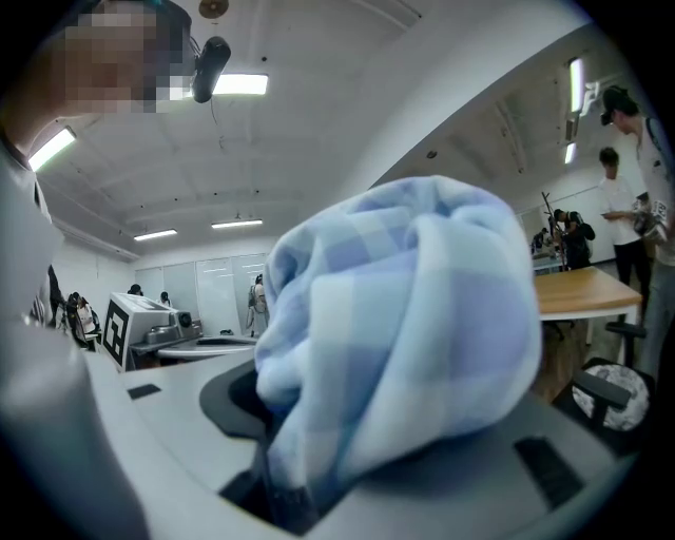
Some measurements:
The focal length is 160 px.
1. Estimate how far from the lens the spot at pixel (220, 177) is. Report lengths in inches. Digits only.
102
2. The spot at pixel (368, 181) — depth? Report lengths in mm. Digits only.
1698
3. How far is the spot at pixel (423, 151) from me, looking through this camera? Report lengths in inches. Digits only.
44
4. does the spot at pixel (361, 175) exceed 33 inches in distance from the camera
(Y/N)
Y.
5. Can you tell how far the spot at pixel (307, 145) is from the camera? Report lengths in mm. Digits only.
2382
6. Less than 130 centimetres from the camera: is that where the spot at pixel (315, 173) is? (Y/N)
N.
